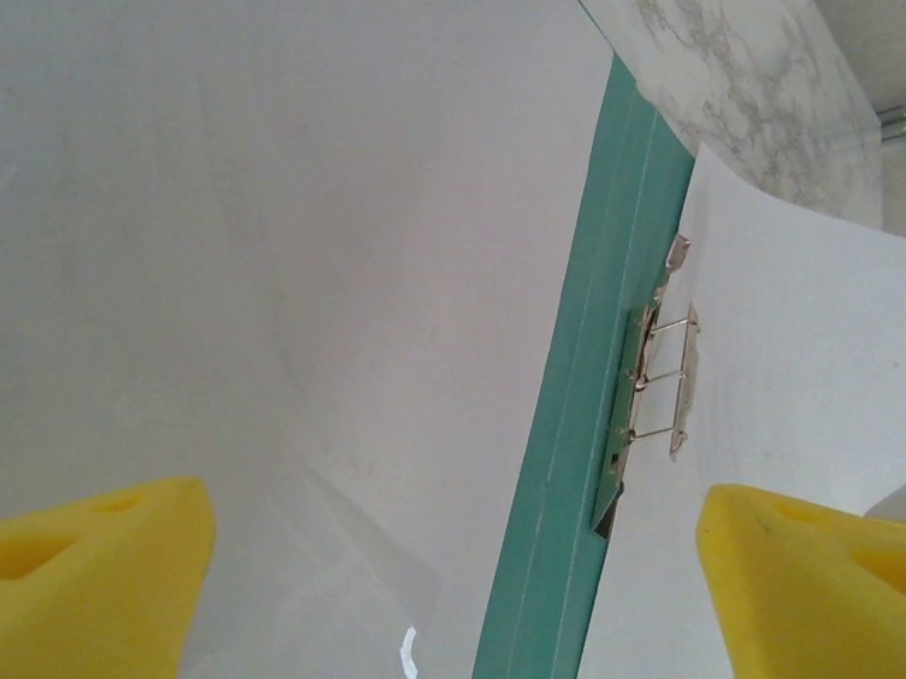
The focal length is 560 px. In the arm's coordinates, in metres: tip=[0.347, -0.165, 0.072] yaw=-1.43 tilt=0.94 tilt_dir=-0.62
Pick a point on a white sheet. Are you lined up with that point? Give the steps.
White sheet: pixel (794, 289)
Going straight down, the gripper lands at: (294, 472)
Gap right in the image ≈ 0.383 m
Gap up in the image ≈ 0.099 m
Image right, in the arm's axes = (cos(yaw), sin(yaw)) = (cos(-1.43), sin(-1.43)) = (0.140, -0.990)
Image up, in the arm's axes = (-sin(yaw), cos(yaw)) = (0.990, 0.140)
Move = gap right * image right + gap up * image up = 0.383 * (0.140, -0.990) + 0.099 * (0.990, 0.140) = (0.152, -0.365) m
Target = tip + move = (0.347, -0.165) + (0.152, -0.365) = (0.499, -0.530) m
Length of the move = sqrt(0.152^2 + (-0.365)^2) = 0.395 m
Lined up (within 0.02 m)? 0.395 >= 0.02, so no
